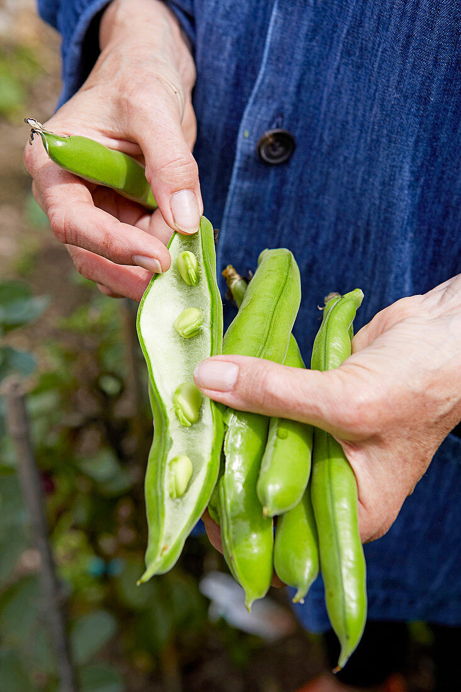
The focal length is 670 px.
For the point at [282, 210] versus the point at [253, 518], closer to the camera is the point at [253, 518].
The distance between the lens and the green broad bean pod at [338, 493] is 26.3 centimeters.
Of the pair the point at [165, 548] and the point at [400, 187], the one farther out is the point at [400, 187].
